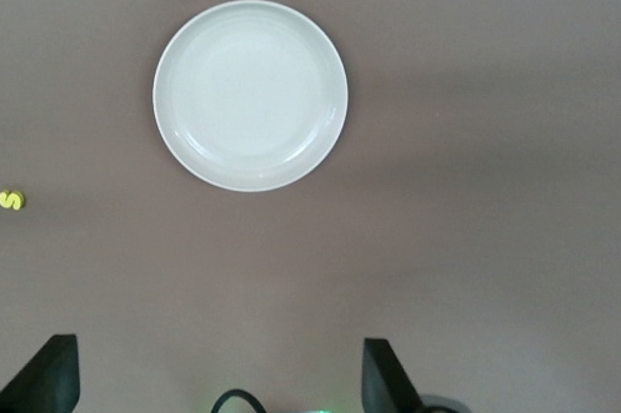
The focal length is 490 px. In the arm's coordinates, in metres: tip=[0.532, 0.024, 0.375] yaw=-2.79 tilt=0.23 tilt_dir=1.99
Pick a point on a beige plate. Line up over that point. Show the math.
Beige plate: at (249, 95)
Going straight down, the gripper lands at: (237, 111)
Offset right in the picture ≈ 0.013 m
Offset up in the picture ≈ 0.017 m
Picture right, in the arm's axes = (cos(yaw), sin(yaw)) = (cos(-2.79), sin(-2.79)) = (-0.939, -0.344)
Picture up, in the arm's axes = (-sin(yaw), cos(yaw)) = (0.344, -0.939)
Move = offset right × picture right + offset up × picture up = 0.013 × (-0.939, -0.344) + 0.017 × (0.344, -0.939) = (-0.006, -0.020) m
Target = tip + move = (0.532, 0.024) + (-0.006, -0.020) = (0.526, 0.004) m
Length of the move = √((-0.006)² + (-0.020)²) = 0.021 m
Already lined up (within 0.02 m)? 0.021 ≥ 0.02, so no
